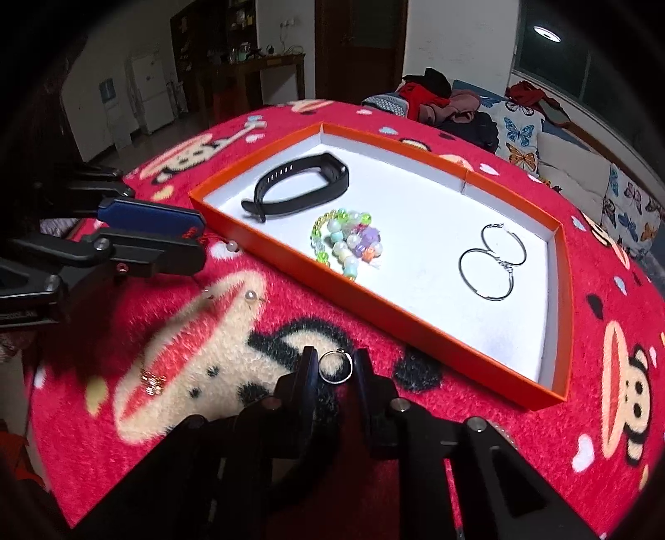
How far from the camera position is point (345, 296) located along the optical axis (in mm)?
129

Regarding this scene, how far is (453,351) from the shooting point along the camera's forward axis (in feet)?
0.346

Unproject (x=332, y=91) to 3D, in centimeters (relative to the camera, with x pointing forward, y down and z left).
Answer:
(169.0, -164.9, 0.7)

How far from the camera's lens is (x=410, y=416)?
0.223 feet

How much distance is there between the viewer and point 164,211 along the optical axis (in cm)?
11.4

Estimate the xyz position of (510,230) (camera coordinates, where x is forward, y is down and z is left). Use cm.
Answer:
(18.4, -5.0, -15.8)

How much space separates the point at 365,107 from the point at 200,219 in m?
0.423

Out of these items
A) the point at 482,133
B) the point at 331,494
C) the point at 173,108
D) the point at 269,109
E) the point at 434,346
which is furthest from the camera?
the point at 173,108

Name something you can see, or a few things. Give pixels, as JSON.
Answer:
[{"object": "silver ring", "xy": [334, 366]}]

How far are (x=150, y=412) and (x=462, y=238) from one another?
0.234 metres

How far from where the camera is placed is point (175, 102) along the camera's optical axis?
8.127ft

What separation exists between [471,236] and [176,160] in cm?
36.3

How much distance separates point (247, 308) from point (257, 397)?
0.167 ft

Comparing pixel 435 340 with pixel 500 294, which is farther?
pixel 500 294

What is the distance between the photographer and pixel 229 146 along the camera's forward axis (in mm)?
281

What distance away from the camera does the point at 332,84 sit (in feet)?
5.383

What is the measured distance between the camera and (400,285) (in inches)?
5.84

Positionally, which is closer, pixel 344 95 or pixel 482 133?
pixel 482 133
